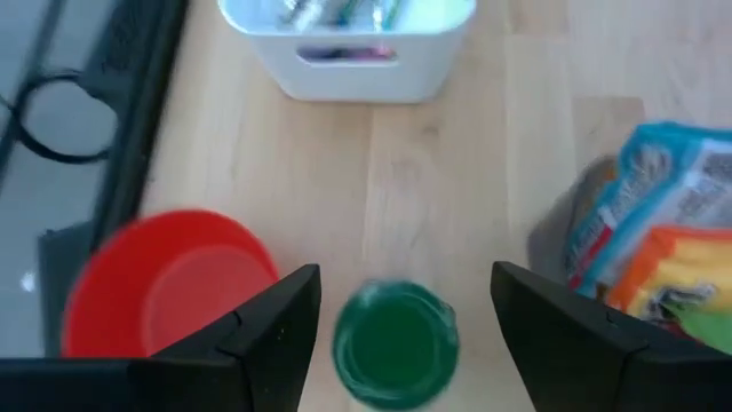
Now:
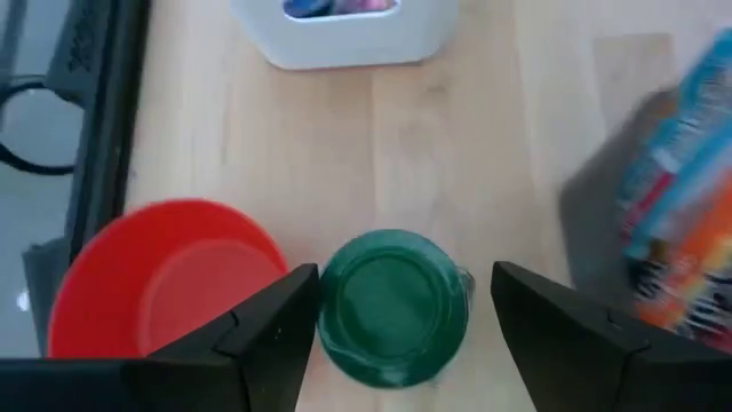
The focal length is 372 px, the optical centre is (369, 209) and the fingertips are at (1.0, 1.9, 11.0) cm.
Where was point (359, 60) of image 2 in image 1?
[364, 97]
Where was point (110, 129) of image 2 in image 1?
[137, 135]
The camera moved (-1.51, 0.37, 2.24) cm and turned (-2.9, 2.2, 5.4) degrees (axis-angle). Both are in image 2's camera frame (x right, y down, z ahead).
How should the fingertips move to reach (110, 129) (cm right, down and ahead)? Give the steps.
Same point in image 1: (137, 135)
Lens distortion: small
Without the rotation = (137, 135) rotated by (2.9, -2.2, -5.4) degrees = (107, 137)
Shift in y = 137 - 129 = 8 px, too small to triangulate
Estimated depth ~ 21.0 cm
Right of the camera ~ -14.8 cm
Down from the camera ~ -4.6 cm
Offset = (right, down, depth) - fingertips = (-14.8, -4.6, 21.0) - (1.0, 1.9, 11.0) = (-15.8, -6.5, 10.0) cm
Would the fingertips close on that exact spot? no
